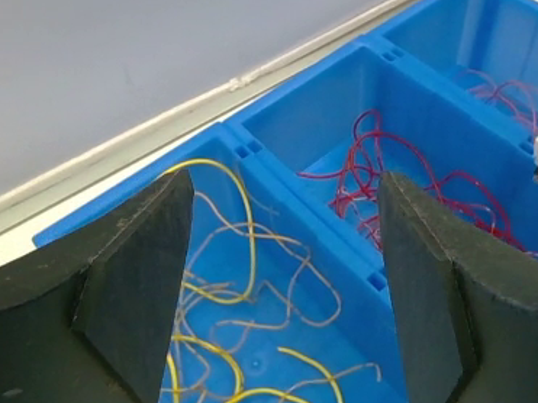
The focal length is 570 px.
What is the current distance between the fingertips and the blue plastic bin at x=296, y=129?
13.2 in
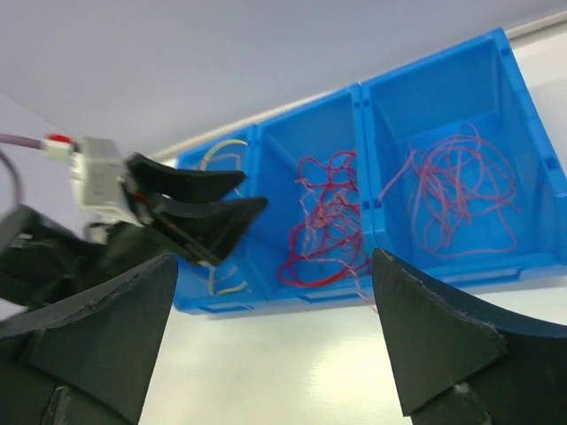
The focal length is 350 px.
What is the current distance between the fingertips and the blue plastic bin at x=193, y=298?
14.6 in
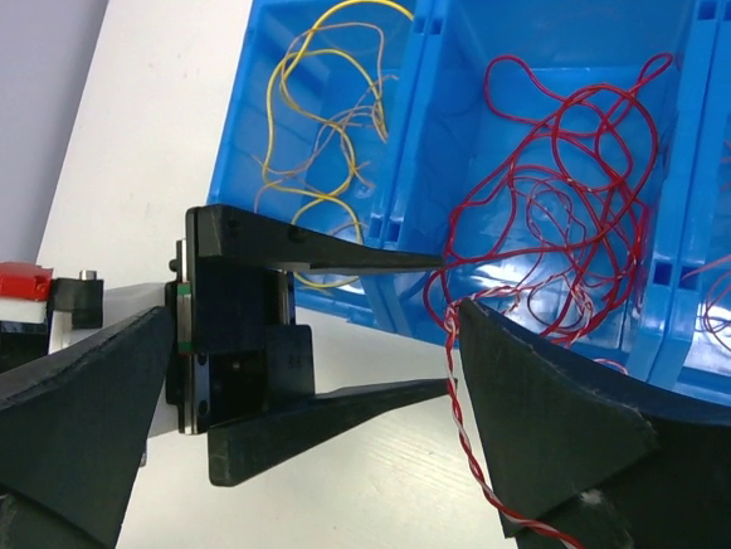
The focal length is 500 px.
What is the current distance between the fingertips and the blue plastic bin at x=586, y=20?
11.3 in
